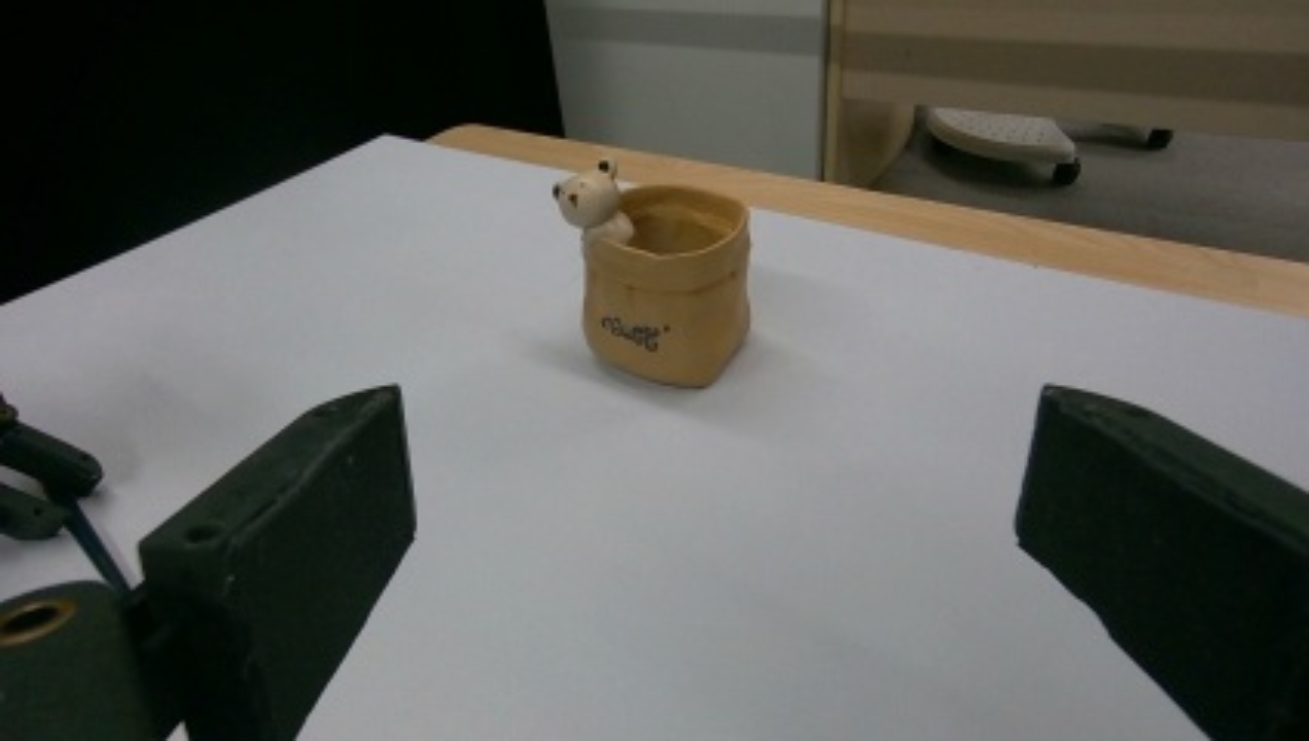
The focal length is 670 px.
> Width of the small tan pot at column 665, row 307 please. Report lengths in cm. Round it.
approx. 7 cm
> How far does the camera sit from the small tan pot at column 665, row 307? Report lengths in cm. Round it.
approx. 30 cm
